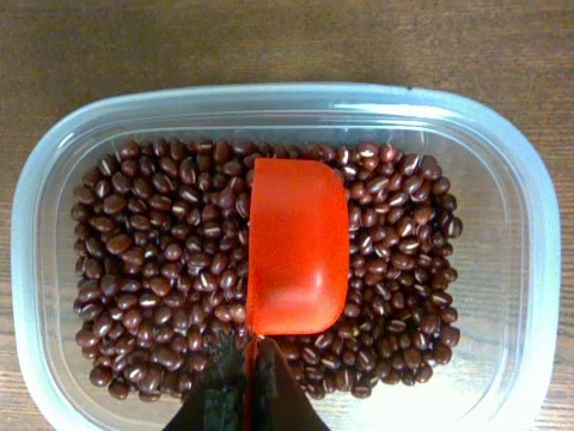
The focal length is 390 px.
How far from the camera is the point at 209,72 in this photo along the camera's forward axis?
0.183 m

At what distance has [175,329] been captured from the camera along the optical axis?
0.133m

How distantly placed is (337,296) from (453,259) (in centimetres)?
9.4

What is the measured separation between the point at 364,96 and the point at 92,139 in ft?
0.276

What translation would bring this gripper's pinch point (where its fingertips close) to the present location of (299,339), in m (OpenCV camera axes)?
(0.013, 0.011, 0.049)

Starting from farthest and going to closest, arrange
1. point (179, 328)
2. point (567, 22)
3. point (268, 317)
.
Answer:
point (567, 22), point (179, 328), point (268, 317)

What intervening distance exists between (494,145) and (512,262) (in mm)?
36

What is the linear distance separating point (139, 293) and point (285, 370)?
76 millimetres

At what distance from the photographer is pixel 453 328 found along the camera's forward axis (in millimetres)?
145

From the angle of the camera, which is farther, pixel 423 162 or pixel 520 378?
pixel 423 162

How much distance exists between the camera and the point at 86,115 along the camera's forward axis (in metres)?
0.112

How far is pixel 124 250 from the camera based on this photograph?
0.129 meters

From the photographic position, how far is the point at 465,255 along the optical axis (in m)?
0.186

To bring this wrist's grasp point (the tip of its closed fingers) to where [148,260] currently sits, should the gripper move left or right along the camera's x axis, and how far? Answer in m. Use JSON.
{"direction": "left", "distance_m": 0.040}

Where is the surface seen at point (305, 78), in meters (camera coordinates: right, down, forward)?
(0.008, -0.064, 0.183)

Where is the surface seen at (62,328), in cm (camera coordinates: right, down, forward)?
(-7.5, 3.8, 12.4)

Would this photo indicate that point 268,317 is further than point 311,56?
No

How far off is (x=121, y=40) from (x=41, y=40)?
4.2cm

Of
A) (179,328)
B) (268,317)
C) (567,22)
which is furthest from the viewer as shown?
(567,22)

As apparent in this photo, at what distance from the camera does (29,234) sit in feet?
0.373

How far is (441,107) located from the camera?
0.360ft

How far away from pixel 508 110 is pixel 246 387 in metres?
0.174

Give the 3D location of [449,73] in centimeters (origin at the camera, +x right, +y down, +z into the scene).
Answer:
(7.4, -6.5, 18.3)

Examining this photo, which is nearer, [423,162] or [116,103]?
[116,103]

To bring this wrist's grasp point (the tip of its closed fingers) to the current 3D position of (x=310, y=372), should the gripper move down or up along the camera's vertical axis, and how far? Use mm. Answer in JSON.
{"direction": "down", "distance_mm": 23}

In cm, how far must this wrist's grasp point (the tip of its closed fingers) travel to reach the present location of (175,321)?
4.8

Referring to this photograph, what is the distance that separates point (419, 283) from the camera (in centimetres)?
15.1
